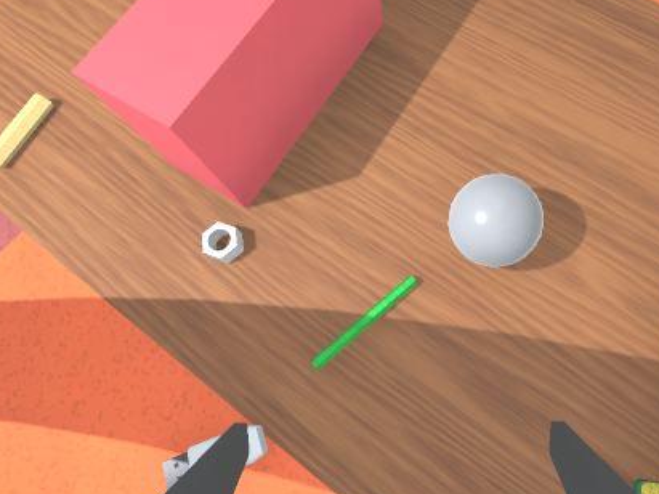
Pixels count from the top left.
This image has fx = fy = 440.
the nut at (214, 238) distance from lens (mm) = 224
estimated depth of the ball at (496, 220) (mm) = 164
depth at pixel (69, 493) (mm) = 204
pixel (367, 242) depth estimate (mm) = 212
3D distance between the nut at (214, 238) and pixel (209, 40) (mm) = 88
est. distance the ball at (496, 220) to pixel (69, 493) (mm) = 210
depth of pixel (85, 469) (mm) = 206
farther from camera (pixel (209, 40) vs pixel (180, 421)) = pixel (180, 421)
